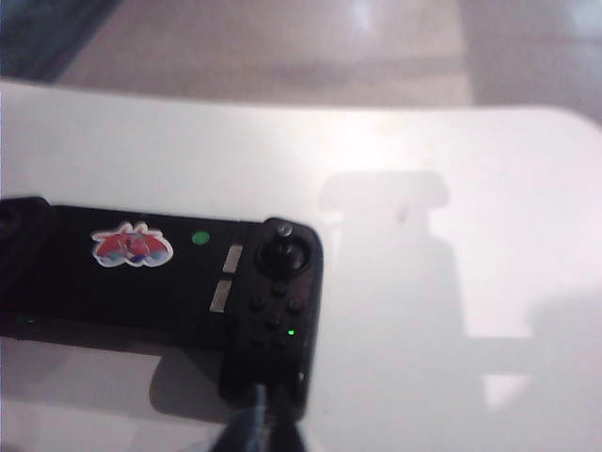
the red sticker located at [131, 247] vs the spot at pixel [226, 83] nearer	the red sticker located at [131, 247]
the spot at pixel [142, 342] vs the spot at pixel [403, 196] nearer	the spot at pixel [142, 342]
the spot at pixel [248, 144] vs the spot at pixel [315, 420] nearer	the spot at pixel [315, 420]
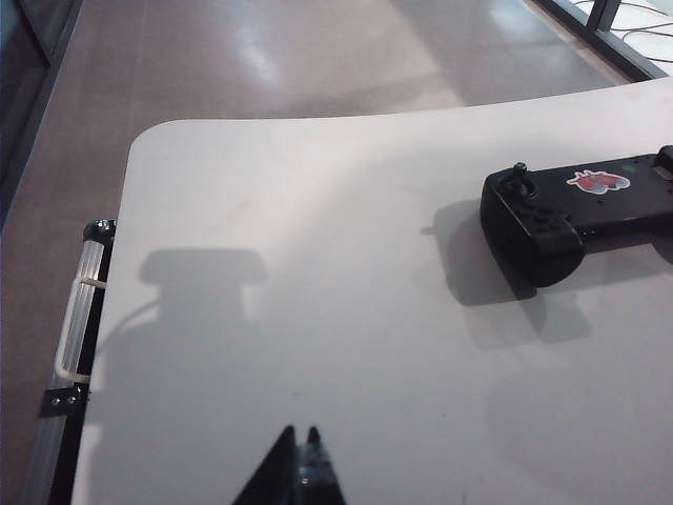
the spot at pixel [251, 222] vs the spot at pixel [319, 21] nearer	the spot at pixel [251, 222]
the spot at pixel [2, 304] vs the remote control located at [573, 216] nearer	the remote control located at [573, 216]
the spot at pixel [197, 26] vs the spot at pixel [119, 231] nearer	the spot at pixel [119, 231]
